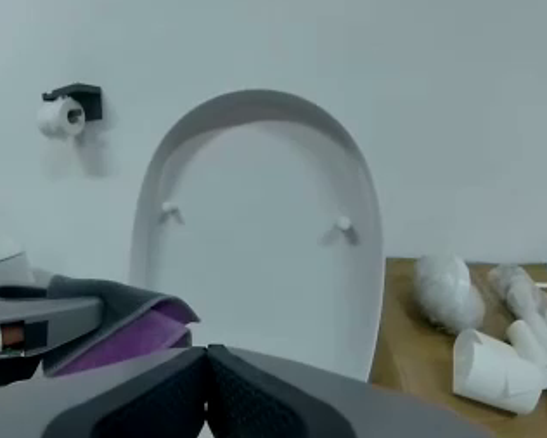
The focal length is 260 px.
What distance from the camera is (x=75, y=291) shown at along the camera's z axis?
0.163 metres

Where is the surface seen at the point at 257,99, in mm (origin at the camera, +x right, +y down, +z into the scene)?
(-16, -152, 320)

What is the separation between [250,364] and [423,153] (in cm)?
61.8

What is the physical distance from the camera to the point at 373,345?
0.295 metres

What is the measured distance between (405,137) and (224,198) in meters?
0.437

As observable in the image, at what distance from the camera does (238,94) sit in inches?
12.39

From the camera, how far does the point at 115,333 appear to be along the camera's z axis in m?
0.178

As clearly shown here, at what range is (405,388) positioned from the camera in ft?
0.921

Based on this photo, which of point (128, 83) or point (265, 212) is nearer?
point (265, 212)

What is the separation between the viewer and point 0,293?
0.127 meters

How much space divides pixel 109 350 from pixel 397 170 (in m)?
0.616

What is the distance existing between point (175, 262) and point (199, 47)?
511mm

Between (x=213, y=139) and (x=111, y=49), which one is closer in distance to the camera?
(x=213, y=139)

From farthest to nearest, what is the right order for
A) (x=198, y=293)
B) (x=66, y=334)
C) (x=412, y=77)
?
1. (x=412, y=77)
2. (x=198, y=293)
3. (x=66, y=334)

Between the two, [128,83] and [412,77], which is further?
[128,83]

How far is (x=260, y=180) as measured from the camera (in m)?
0.353

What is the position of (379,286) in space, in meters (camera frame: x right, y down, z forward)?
(0.123, 0.076, 0.299)

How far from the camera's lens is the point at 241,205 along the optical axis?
0.363m

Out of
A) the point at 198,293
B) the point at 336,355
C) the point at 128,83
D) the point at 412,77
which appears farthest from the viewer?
the point at 128,83

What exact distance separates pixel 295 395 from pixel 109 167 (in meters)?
0.789

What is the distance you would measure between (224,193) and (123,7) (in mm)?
656

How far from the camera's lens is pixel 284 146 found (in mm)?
339

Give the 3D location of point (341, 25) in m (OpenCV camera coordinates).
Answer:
(0.168, -0.417, 0.508)
